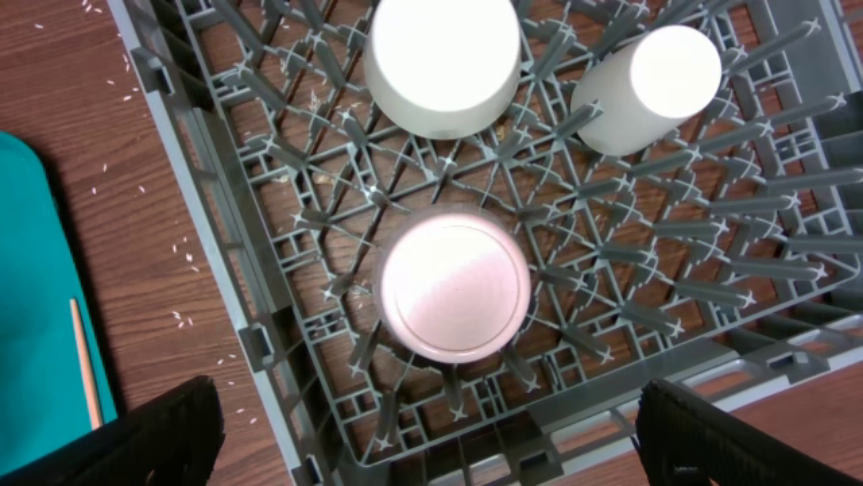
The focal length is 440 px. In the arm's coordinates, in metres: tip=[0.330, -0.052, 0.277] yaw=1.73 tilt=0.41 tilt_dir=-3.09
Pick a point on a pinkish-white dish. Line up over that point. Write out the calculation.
Pinkish-white dish: pixel (457, 286)
Spot straight below the gripper: (415, 288)
Offset right in the picture ~ 0.027 m
Offset up in the picture ~ 0.002 m
Picture right, in the arm's axes = (cos(yaw), sin(yaw)) = (cos(1.73), sin(1.73)) = (-0.159, 0.987)
Picture up, in the arm's axes = (-sin(yaw), cos(yaw)) = (-0.987, -0.159)
Move = offset right * picture right + offset up * picture up = 0.027 * (-0.159, 0.987) + 0.002 * (-0.987, -0.159) = (-0.006, 0.026) m
Target = tip + move = (0.330, -0.052) + (-0.006, 0.026) = (0.324, -0.026) m
Distance to move = sqrt((-0.006)**2 + 0.026**2) = 0.027 m
Lined up to begin with (within 0.02 m)? 0.027 >= 0.02, so no
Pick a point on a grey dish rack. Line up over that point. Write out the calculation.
Grey dish rack: pixel (258, 311)
Spot straight below the gripper: (415, 288)
Offset right in the picture ~ -0.107 m
Offset up in the picture ~ -0.018 m
Picture right, in the arm's axes = (cos(yaw), sin(yaw)) = (cos(1.73), sin(1.73)) = (-0.159, 0.987)
Picture up, in the arm's axes = (-sin(yaw), cos(yaw)) = (-0.987, -0.159)
Move = offset right * picture right + offset up * picture up = -0.107 * (-0.159, 0.987) + (-0.018) * (-0.987, -0.159) = (0.035, -0.103) m
Target = tip + move = (0.330, -0.052) + (0.035, -0.103) = (0.365, -0.155) m
Distance to move = sqrt(0.035**2 + (-0.103)**2) = 0.109 m
Lined up to begin with (within 0.02 m)? 0.109 >= 0.02, so no
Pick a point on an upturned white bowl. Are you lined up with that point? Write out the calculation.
Upturned white bowl: pixel (445, 61)
Spot straight below the gripper: (415, 288)
Offset right in the picture ~ 0.017 m
Offset up in the picture ~ 0.146 m
Picture right, in the arm's axes = (cos(yaw), sin(yaw)) = (cos(1.73), sin(1.73)) = (-0.159, 0.987)
Picture up, in the arm's axes = (-sin(yaw), cos(yaw)) = (-0.987, -0.159)
Move = offset right * picture right + offset up * picture up = 0.017 * (-0.159, 0.987) + 0.146 * (-0.987, -0.159) = (-0.147, -0.006) m
Target = tip + move = (0.330, -0.052) + (-0.147, -0.006) = (0.183, -0.058) m
Distance to move = sqrt((-0.147)**2 + (-0.006)**2) = 0.147 m
Lined up (within 0.02 m)? 0.147 >= 0.02, so no
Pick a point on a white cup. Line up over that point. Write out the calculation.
White cup: pixel (647, 87)
Spot straight below the gripper: (415, 288)
Offset right in the picture ~ 0.138 m
Offset up in the picture ~ 0.125 m
Picture right, in the arm's axes = (cos(yaw), sin(yaw)) = (cos(1.73), sin(1.73)) = (-0.159, 0.987)
Picture up, in the arm's axes = (-sin(yaw), cos(yaw)) = (-0.987, -0.159)
Move = offset right * picture right + offset up * picture up = 0.138 * (-0.159, 0.987) + 0.125 * (-0.987, -0.159) = (-0.145, 0.116) m
Target = tip + move = (0.330, -0.052) + (-0.145, 0.116) = (0.185, 0.064) m
Distance to move = sqrt((-0.145)**2 + 0.116**2) = 0.186 m
Lined up to begin with (within 0.02 m)? 0.186 >= 0.02, so no
